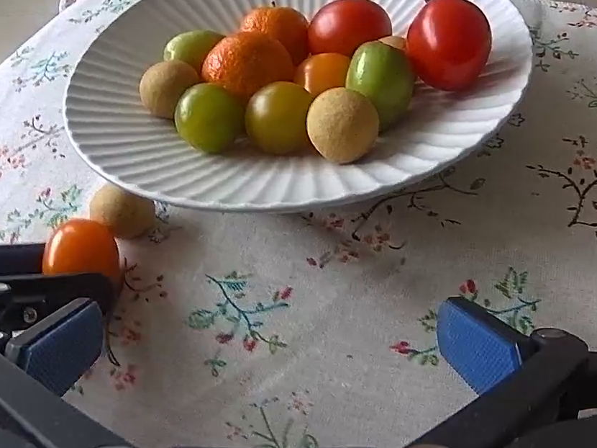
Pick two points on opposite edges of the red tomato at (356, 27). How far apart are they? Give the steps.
Physical size ≈ 3.8 cm
Edge pixels: (308, 27), (391, 27)
Size in the image = 391 - 308 = 83 px
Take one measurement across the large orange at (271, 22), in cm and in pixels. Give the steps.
Physical size ≈ 3.1 cm
Edge pixels: (252, 11), (307, 44)
Size in the image = √((307 - 252)² + (44 - 11)²) = 64 px
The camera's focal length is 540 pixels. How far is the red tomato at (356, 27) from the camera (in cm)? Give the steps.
Depth = focal length · physical size / size in the image = 540 · 3.8 / 83 = 24.7 cm
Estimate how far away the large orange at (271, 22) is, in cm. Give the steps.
Depth = focal length · physical size / size in the image = 540 · 3.1 / 64 = 26.2 cm
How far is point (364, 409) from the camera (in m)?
0.151
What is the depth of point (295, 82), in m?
0.226
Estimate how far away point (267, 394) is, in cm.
16.2
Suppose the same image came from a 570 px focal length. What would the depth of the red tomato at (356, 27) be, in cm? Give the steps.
Depth = focal length · physical size / size in the image = 570 · 3.8 / 83 = 26.1 cm
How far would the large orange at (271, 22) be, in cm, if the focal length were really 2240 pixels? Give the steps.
Depth = focal length · physical size / size in the image = 2240 · 3.1 / 64 = 108.5 cm
